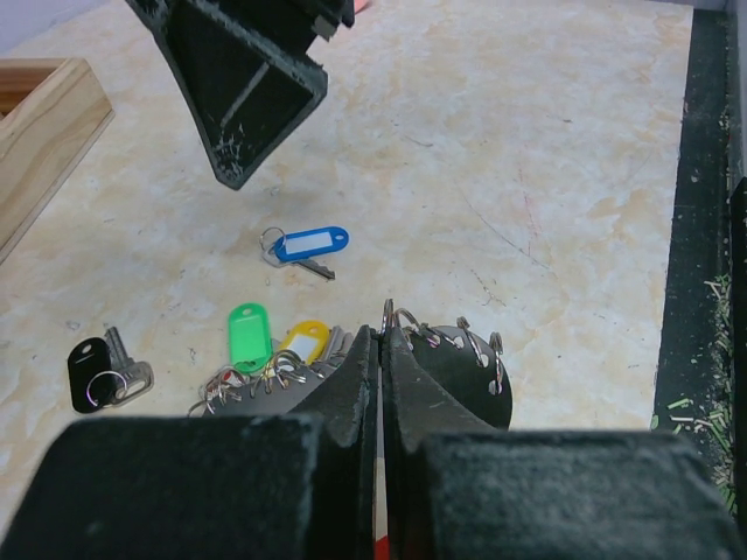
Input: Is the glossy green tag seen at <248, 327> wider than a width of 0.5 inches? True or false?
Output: true
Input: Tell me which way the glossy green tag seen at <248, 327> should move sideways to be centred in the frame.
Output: right
